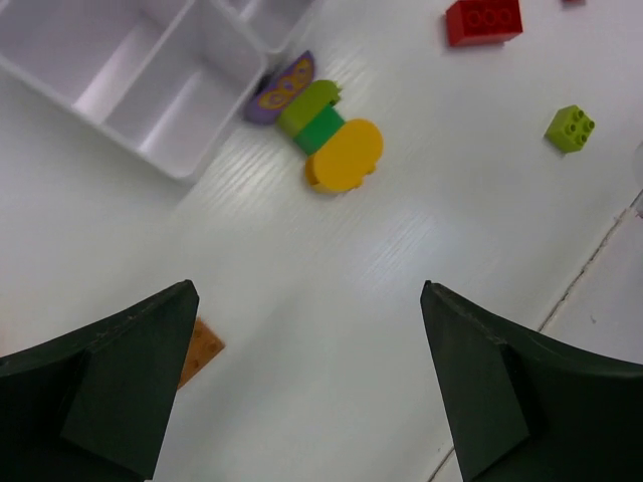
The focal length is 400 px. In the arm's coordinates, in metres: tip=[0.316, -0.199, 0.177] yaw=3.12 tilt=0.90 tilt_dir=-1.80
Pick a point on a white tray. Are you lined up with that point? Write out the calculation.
White tray: pixel (159, 74)
Where the gripper would land if it went straight down: (264, 266)
Offset right in the image ≈ -0.068 m
Offset up in the image ≈ 0.119 m
Image right, in the arm's axes = (cos(yaw), sin(yaw)) = (cos(3.12), sin(3.12)) = (-1.000, 0.022)
Image up, in the arm's axes = (-sin(yaw), cos(yaw)) = (-0.022, -1.000)
Move = offset right × image right + offset up × image up = -0.068 × (-1.000, 0.022) + 0.119 × (-0.022, -1.000) = (0.065, -0.120) m
New position = tip + move = (0.316, -0.199) + (0.065, -0.120) = (0.381, -0.319) m
Distance to move = √(0.065² + (-0.120)²) = 0.136 m
Lined up (within 0.02 m)? 0.136 ≥ 0.02, so no
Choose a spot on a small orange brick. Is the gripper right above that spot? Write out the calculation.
Small orange brick: pixel (206, 345)
Where the gripper would land if it went straight down: (264, 266)
Offset right in the image ≈ -0.046 m
Offset up in the image ≈ -0.058 m
Image right, in the arm's axes = (cos(yaw), sin(yaw)) = (cos(3.12), sin(3.12)) = (-1.000, 0.022)
Image up, in the arm's axes = (-sin(yaw), cos(yaw)) = (-0.022, -1.000)
Move = offset right × image right + offset up × image up = -0.046 × (-1.000, 0.022) + (-0.058) × (-0.022, -1.000) = (0.047, 0.057) m
New position = tip + move = (0.316, -0.199) + (0.047, 0.057) = (0.363, -0.142) m
Distance to move = √(0.047² + 0.057²) = 0.074 m
Lined up (within 0.02 m)? 0.074 ≥ 0.02, so no
